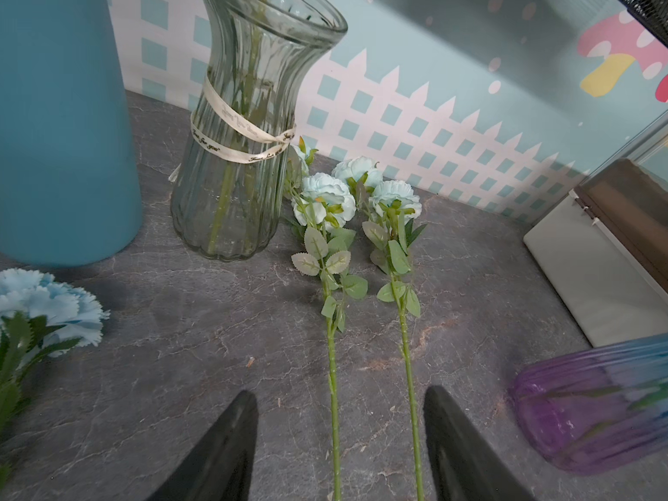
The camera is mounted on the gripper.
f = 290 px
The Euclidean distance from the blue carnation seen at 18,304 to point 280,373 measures 17.4 centimetres.
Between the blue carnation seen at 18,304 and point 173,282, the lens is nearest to the blue carnation seen at 18,304.
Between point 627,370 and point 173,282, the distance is 43.0 centimetres.
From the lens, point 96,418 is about 19.1 centimetres away.
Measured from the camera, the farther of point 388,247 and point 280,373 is point 388,247.
